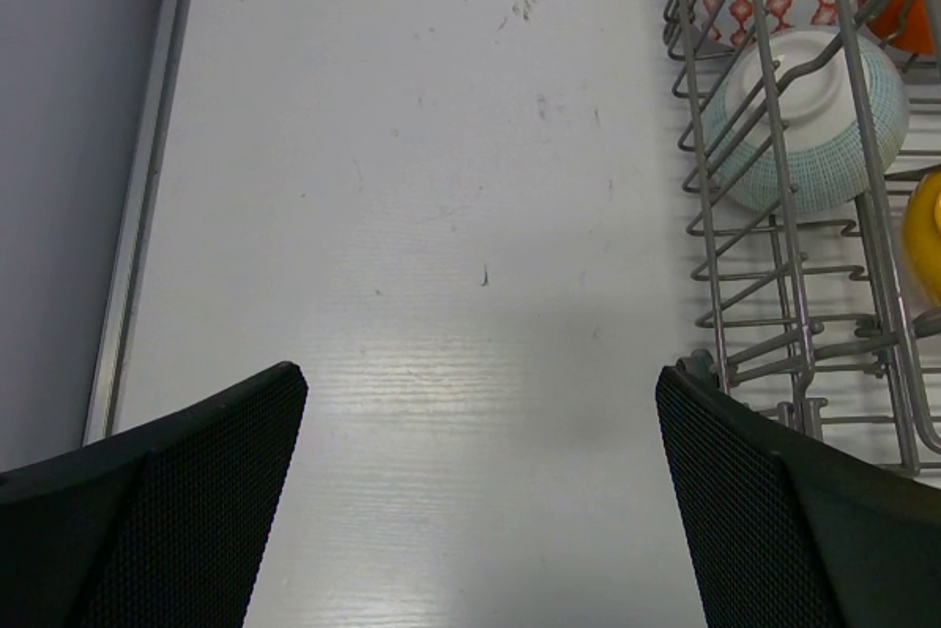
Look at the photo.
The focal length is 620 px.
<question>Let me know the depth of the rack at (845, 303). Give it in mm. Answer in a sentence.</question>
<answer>The camera is 396 mm from the rack.</answer>
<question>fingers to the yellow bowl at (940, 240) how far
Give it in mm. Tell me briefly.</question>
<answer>Estimated at 310 mm.</answer>
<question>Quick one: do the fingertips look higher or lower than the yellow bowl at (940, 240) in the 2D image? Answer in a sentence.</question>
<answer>In the 2D image, the fingertips appear lower than the yellow bowl at (940, 240).</answer>
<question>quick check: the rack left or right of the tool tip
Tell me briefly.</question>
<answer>Going by the photo, right.</answer>
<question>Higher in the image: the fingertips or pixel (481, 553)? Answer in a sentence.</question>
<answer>In the image, the fingertips appear higher than pixel (481, 553).</answer>
